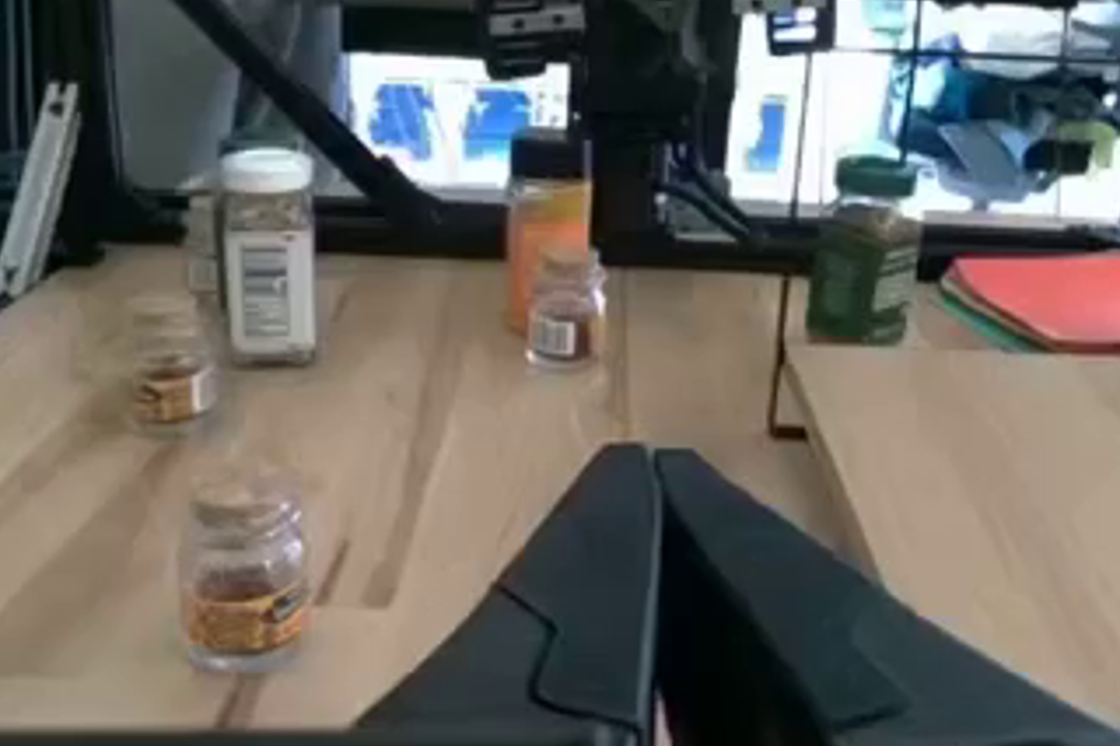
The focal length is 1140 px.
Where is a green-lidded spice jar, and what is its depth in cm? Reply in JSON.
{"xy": [869, 236], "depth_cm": 60.2}
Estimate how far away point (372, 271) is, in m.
0.741
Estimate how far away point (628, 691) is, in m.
0.062
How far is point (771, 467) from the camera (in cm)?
50.9
